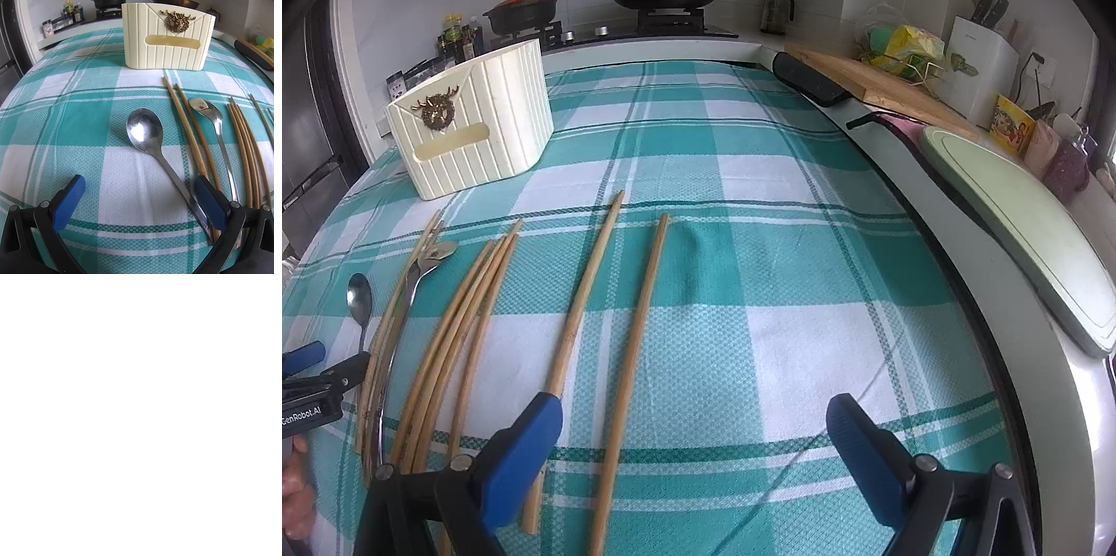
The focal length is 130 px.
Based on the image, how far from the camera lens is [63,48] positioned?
1.204 feet

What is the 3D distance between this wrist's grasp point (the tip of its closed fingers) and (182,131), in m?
0.066

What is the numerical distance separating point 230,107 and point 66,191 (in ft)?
0.742

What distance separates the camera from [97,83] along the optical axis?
0.634ft

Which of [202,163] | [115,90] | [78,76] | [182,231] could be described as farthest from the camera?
[78,76]

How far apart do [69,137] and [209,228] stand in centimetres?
17.4

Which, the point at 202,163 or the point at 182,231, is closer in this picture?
the point at 182,231

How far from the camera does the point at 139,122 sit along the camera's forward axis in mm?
122

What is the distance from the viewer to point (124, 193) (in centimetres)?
10.5

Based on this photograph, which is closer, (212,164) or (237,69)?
(212,164)

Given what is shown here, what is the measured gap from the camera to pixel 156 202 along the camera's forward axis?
3.91 inches

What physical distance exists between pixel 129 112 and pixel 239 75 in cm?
31.0

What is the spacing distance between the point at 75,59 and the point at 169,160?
33.4cm

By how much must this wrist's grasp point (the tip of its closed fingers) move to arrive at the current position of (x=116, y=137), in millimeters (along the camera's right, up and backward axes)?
(-24, 37, -7)

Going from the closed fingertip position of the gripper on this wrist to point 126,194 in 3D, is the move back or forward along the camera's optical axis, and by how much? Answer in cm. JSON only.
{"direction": "back", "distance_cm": 2.6}

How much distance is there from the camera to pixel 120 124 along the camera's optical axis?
14.5 cm

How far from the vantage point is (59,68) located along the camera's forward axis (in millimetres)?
249

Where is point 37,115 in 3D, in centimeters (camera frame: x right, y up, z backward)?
(-16.1, 3.6, -16.2)

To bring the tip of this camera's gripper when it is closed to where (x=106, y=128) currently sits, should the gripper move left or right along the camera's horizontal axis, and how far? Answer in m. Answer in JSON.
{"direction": "left", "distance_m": 0.036}

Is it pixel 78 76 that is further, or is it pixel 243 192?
pixel 78 76

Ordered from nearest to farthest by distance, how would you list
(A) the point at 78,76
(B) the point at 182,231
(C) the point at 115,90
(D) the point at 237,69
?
1. (B) the point at 182,231
2. (C) the point at 115,90
3. (A) the point at 78,76
4. (D) the point at 237,69

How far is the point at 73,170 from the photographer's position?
11.6 centimetres

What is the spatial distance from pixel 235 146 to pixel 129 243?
15.5 centimetres

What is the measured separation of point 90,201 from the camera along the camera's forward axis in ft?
0.329

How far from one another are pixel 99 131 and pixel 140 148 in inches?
2.05

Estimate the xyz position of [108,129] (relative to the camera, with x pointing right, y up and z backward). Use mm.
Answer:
(-32, 9, -142)

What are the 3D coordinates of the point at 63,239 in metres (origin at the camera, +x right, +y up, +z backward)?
(-0.069, -0.094, -0.077)
